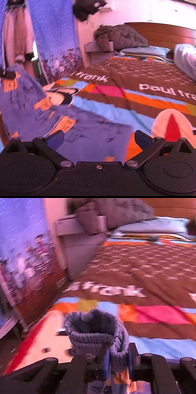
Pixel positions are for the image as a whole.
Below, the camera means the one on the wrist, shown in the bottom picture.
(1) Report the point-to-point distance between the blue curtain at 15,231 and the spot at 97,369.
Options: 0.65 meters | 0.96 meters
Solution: 0.96 meters
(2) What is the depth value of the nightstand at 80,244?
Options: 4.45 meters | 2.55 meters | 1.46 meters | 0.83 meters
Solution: 1.46 meters
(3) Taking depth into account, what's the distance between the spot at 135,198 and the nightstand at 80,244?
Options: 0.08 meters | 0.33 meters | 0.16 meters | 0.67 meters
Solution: 0.67 meters
